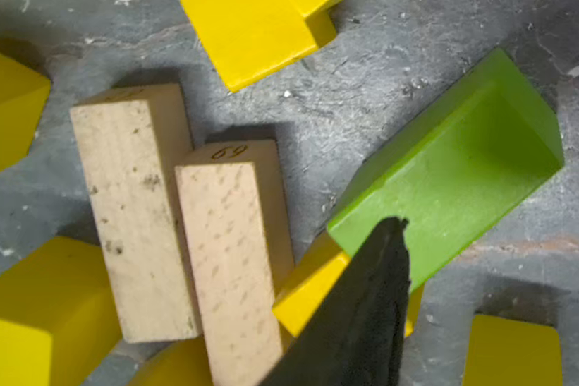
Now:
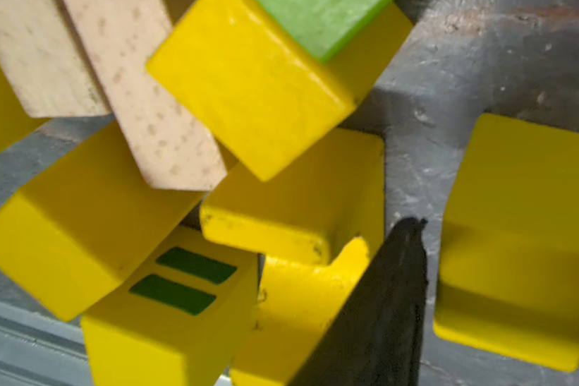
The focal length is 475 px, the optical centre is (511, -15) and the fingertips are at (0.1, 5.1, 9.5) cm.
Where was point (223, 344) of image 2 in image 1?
out of view
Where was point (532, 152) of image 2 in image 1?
[510, 340]
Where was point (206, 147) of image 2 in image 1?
[274, 358]
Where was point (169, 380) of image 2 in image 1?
out of view
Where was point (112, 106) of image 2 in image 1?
[204, 330]
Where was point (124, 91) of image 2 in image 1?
[218, 318]
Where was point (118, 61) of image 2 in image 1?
[219, 296]
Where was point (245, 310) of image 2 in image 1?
out of view
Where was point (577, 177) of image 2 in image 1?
[540, 358]
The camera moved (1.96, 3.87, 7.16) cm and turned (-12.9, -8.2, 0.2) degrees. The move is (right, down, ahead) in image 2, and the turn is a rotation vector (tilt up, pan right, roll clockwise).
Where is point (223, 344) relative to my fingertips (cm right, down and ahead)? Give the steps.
Same point in image 1: out of view, so can't triangulate
Depth by eye ≈ 12.6 cm
Right of the camera ≈ -7.7 cm
Down from the camera ≈ 8.9 cm
Offset = (right, down, depth) − fingertips = (-7.7, 8.9, 12.6) − (0.1, 5.1, 9.5) = (-7.8, 3.8, 3.1) cm
Between the fingers? no
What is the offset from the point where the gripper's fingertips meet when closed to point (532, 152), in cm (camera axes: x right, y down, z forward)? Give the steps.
Same point in image 1: (510, 340)
Lens distortion: small, but non-square pixels can throw off triangulation
Depth by eye ≈ 10.2 cm
Right of the camera ≈ 0.5 cm
Down from the camera ≈ 3.3 cm
Offset = (right, down, depth) − fingertips = (0.5, 3.3, 10.2) − (0.1, 5.1, 9.5) = (0.4, -1.8, 0.7) cm
Between the fingers? maybe
